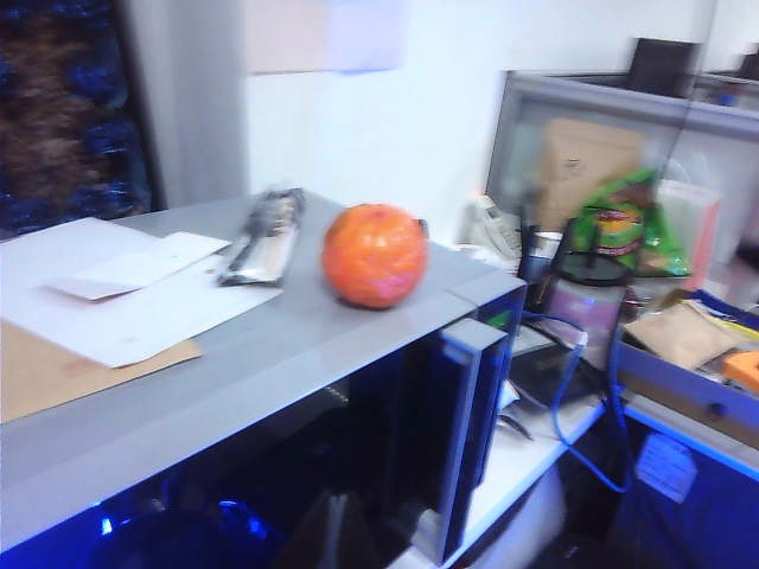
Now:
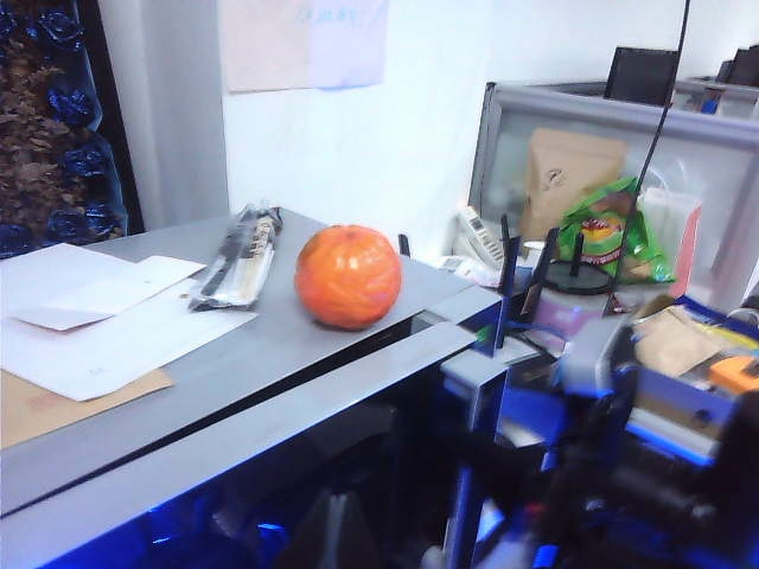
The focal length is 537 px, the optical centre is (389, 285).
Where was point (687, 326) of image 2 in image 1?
[703, 320]
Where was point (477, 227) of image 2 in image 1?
[492, 216]
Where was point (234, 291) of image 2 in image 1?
[260, 267]
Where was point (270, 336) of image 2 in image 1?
[296, 311]
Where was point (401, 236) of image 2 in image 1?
[420, 220]
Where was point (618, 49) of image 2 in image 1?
[639, 39]
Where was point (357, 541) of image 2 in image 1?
on the gripper
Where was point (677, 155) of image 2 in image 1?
[696, 148]
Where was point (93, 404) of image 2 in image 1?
[126, 371]
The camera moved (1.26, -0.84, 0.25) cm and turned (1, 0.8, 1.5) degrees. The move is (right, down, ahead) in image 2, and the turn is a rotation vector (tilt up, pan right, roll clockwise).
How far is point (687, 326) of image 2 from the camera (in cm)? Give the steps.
In image 1: (703, 320)
Lens distortion: small
Without the rotation = (703, 320) rotated by (-1, -0.8, -1.5) degrees = (694, 321)
Parallax in x = 694 − 687 = 7 px, too small to triangulate
Depth by eye ≈ 82.1 cm
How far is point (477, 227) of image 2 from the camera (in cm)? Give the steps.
In image 1: (492, 216)
Lens distortion: small
Without the rotation = (492, 216) rotated by (-1, -0.8, -1.5) degrees = (482, 223)
Parallax in x = 482 − 477 = 5 px, too small to triangulate
Depth by eye ≈ 115.1 cm
